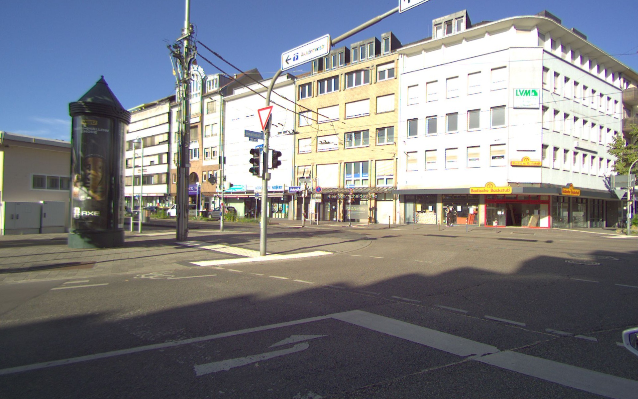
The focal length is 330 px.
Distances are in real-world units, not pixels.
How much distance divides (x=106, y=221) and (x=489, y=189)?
25208mm

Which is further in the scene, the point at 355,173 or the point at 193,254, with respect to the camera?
the point at 355,173

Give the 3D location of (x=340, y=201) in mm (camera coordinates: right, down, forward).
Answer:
(2080, -4, 35664)

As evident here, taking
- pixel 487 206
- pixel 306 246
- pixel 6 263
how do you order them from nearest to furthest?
pixel 6 263 → pixel 306 246 → pixel 487 206

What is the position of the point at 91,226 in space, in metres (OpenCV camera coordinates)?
(-7.14, 0.72, 10.16)

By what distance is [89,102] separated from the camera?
10127mm

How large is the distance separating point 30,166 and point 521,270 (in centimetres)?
1859

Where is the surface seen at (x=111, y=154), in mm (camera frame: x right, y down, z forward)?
(-6782, -1456, 10560)

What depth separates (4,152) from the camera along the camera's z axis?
13448 mm

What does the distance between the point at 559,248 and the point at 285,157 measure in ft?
106

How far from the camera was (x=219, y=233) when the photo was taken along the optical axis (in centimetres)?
1415

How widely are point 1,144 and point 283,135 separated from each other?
1147 inches

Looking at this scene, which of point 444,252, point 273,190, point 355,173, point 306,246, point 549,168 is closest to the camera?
point 444,252

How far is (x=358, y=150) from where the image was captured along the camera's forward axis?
34430mm

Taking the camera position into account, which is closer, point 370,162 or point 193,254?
point 193,254

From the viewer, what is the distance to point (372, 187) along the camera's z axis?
1258 inches

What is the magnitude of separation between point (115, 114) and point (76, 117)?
1.06 metres

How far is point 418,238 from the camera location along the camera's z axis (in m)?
14.0

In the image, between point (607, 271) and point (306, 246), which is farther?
point (306, 246)

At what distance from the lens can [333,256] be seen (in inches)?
362

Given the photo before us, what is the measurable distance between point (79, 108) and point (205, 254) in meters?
5.98

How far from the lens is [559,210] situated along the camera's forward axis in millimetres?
28729

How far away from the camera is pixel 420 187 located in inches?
1135
